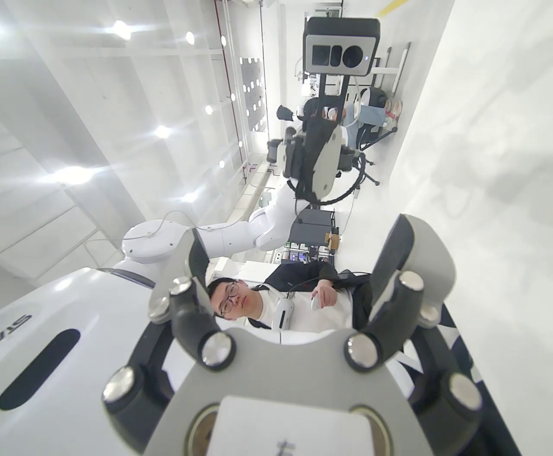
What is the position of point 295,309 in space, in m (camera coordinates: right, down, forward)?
(0.012, 0.440, 0.875)

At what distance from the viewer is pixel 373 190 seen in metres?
2.863

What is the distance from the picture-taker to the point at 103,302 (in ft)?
0.909

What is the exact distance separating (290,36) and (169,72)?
320.5 centimetres

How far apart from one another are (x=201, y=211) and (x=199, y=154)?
1326mm

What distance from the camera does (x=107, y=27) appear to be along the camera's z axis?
2697 mm

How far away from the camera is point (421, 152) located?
0.358 meters

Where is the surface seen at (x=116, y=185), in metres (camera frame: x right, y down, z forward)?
(-2.848, -0.444, 3.101)

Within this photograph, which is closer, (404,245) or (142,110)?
(404,245)

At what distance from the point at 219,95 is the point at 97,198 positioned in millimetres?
3468

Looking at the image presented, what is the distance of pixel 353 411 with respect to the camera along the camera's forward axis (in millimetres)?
50

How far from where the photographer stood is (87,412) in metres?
0.208

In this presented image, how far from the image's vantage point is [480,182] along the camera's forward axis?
22.6cm

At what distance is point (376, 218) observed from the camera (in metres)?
2.626

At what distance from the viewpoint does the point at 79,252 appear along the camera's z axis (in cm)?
285.0

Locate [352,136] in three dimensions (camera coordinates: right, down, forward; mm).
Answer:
(711, -928, 2304)

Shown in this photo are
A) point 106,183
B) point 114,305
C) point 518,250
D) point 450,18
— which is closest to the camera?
point 518,250

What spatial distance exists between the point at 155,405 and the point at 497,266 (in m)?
0.285

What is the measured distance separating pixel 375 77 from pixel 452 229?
360.1 cm

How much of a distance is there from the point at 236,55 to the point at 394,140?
503.7cm

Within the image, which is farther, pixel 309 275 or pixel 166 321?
pixel 309 275

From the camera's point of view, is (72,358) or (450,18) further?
(450,18)

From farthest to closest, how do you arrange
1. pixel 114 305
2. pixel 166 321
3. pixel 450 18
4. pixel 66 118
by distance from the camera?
pixel 66 118 > pixel 450 18 > pixel 114 305 > pixel 166 321
